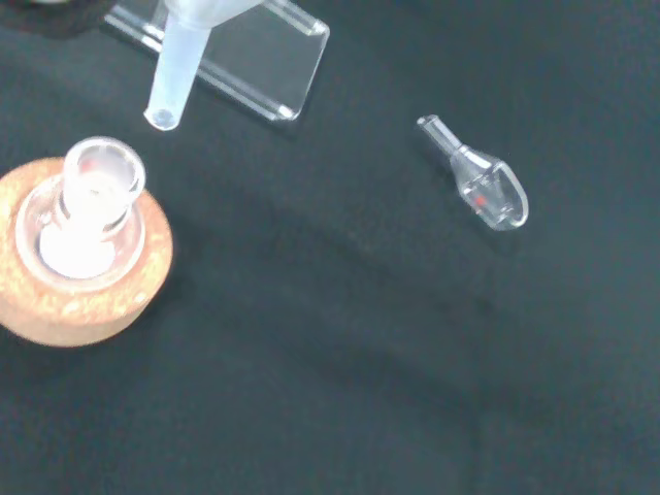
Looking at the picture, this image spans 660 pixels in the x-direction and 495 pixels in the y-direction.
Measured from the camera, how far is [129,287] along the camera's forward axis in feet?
0.90

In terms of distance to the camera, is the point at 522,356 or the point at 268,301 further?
the point at 522,356

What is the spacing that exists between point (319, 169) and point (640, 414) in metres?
0.29

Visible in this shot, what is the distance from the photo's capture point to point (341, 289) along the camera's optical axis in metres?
0.37

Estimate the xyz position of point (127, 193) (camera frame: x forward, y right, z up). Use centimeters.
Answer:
(23.7, -7.7, 2.1)

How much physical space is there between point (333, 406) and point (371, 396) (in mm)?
26

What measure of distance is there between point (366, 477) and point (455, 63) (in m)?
0.36

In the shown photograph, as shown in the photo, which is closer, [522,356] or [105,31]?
[105,31]

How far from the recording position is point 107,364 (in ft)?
0.94

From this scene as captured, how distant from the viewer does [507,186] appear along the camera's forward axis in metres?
0.47

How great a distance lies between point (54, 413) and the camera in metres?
0.27

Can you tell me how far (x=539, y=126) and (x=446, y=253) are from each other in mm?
201

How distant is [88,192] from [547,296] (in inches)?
13.58

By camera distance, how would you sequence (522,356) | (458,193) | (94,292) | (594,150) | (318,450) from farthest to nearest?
(594,150)
(458,193)
(522,356)
(318,450)
(94,292)

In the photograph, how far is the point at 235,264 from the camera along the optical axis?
0.34 metres

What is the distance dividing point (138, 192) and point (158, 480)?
127 millimetres

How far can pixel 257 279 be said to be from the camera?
344 mm

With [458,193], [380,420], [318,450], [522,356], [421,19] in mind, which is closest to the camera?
[318,450]

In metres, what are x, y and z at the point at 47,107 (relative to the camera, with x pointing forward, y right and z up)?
(0.324, -0.145, 0.072)

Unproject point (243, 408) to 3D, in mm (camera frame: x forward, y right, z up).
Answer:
(309, -43, -79)

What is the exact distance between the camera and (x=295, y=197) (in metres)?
0.38

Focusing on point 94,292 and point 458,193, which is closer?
point 94,292

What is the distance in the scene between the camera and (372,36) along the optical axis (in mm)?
491
